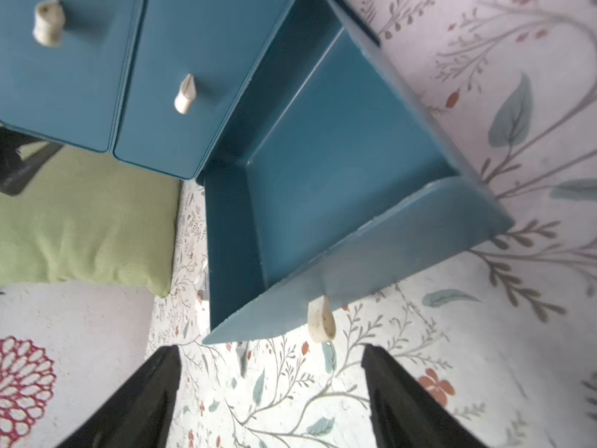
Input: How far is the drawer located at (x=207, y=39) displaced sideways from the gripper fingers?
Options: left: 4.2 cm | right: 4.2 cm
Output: left: 4.2 cm
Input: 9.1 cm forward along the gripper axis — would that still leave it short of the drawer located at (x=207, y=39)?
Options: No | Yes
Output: Yes
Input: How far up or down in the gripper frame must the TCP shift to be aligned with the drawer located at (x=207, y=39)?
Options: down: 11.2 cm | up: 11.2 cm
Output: up: 11.2 cm
